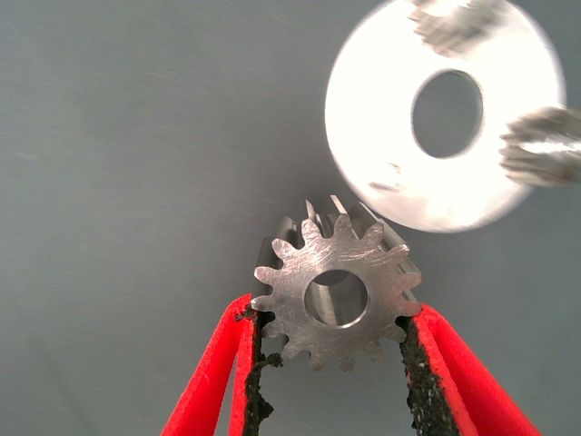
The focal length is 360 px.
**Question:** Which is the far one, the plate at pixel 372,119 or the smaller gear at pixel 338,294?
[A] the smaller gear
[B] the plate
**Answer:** B

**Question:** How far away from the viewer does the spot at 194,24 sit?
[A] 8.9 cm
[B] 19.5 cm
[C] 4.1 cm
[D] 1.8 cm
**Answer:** B

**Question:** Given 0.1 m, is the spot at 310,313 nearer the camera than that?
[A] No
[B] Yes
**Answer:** B

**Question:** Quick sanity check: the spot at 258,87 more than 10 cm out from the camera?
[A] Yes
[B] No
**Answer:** A

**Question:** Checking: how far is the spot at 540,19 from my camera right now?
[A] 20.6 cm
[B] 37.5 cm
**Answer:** A

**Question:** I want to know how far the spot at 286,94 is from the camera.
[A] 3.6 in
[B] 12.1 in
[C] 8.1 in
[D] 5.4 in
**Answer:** C

